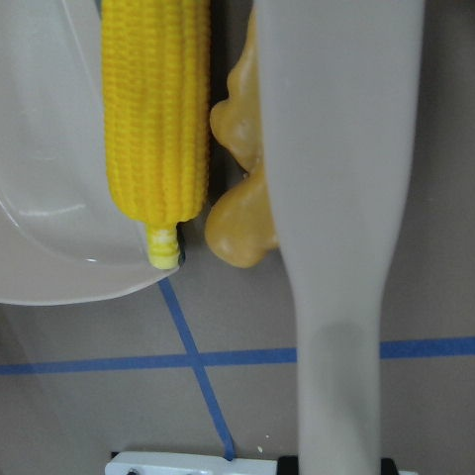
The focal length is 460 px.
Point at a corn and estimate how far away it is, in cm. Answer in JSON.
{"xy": [155, 40], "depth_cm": 19.0}
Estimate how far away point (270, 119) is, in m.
0.121
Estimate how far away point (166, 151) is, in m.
0.207
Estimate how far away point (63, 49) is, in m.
0.258
